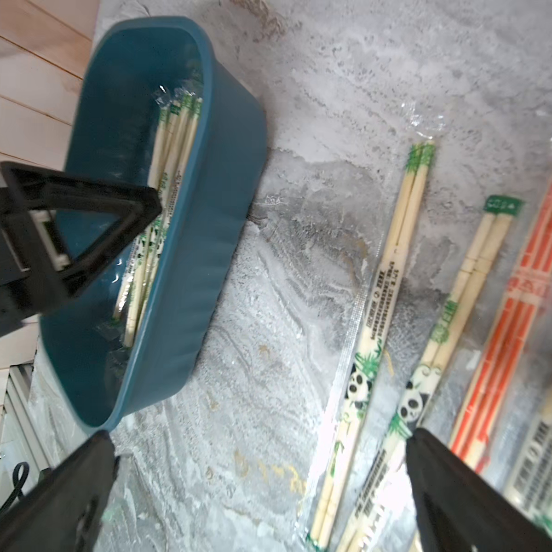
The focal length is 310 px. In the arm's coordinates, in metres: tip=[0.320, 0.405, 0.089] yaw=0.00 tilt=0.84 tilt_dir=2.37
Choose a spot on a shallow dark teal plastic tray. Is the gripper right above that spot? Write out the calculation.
Shallow dark teal plastic tray: at (150, 52)
Going straight down, the gripper lands at: (359, 392)
Error right in the picture ≈ -0.124 m
Error up in the picture ≈ 0.198 m
Picture right, in the arm's axes = (cos(yaw), sin(yaw)) = (cos(0.00), sin(0.00)) = (1.000, 0.000)
Picture up, in the arm's axes = (-sin(yaw), cos(yaw)) = (0.000, 1.000)
Move = error right * picture right + error up * picture up = -0.124 * (1.000, 0.000) + 0.198 * (0.000, 1.000) = (-0.124, 0.198) m
New position = tip + move = (0.320, 0.405) + (-0.124, 0.198) = (0.196, 0.603) m
Length of the move = sqrt((-0.124)^2 + 0.198^2) = 0.234 m
Lined up (within 0.02 m)? 0.234 >= 0.02, so no
